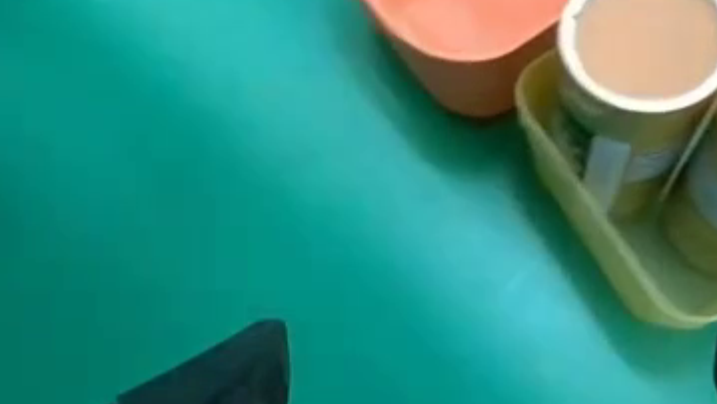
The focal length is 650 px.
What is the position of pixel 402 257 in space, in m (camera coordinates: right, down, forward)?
(0.023, 0.027, 0.320)

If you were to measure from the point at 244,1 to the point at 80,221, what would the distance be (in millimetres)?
155

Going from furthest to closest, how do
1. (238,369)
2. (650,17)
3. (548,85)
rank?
(548,85)
(650,17)
(238,369)

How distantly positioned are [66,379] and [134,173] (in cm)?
11.1

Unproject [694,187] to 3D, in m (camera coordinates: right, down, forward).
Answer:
(0.129, -0.006, 0.234)

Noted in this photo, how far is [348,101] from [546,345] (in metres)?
0.167

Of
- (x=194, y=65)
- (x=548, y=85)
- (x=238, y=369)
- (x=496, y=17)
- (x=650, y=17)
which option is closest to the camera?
(x=238, y=369)

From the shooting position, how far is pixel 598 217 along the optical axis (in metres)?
0.242

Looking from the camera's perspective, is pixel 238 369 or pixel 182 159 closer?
pixel 238 369

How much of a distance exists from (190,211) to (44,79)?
13.3cm

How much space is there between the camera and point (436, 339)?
0.302 metres

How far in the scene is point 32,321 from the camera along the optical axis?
354 millimetres

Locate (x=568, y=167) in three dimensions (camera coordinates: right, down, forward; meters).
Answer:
(0.084, -0.014, 0.252)

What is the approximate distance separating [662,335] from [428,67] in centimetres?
16.1

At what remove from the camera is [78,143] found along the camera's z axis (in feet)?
1.276

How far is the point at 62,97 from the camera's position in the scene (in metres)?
0.403

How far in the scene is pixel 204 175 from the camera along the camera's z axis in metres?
0.363

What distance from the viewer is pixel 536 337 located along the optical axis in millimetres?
291

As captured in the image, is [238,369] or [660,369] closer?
[238,369]

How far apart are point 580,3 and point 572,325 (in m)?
0.147

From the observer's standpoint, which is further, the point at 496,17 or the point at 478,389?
the point at 496,17

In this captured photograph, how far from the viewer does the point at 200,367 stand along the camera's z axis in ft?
0.284

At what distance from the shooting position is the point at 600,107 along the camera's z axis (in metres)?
0.206
